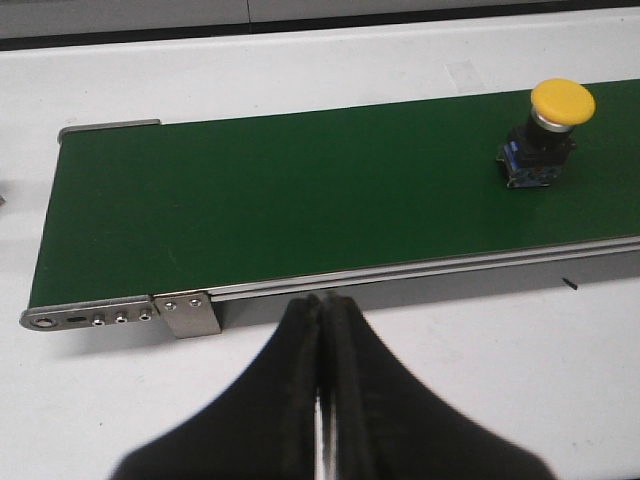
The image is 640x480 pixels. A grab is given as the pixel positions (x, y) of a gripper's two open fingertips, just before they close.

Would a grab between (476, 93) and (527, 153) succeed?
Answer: No

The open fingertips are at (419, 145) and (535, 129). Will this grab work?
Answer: No

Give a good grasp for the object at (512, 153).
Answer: [[505, 132], [589, 129]]

